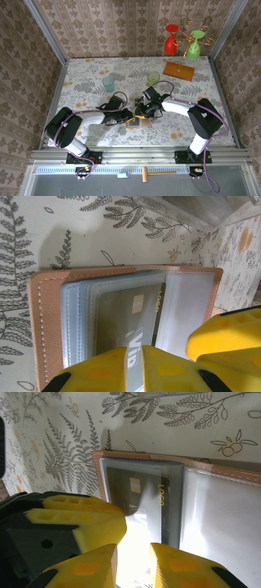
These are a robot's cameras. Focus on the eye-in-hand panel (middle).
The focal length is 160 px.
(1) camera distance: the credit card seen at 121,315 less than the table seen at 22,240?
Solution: No.
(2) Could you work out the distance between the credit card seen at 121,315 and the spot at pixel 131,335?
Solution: Roughly 1.8 cm.
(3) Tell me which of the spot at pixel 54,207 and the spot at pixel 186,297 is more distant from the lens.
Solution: The spot at pixel 186,297.
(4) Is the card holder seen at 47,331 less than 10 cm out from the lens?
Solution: Yes.
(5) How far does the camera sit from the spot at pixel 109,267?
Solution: Roughly 9.0 cm.
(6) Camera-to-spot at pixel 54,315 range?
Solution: Roughly 7.1 cm.
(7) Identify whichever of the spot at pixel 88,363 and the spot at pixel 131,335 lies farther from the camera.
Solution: The spot at pixel 131,335.
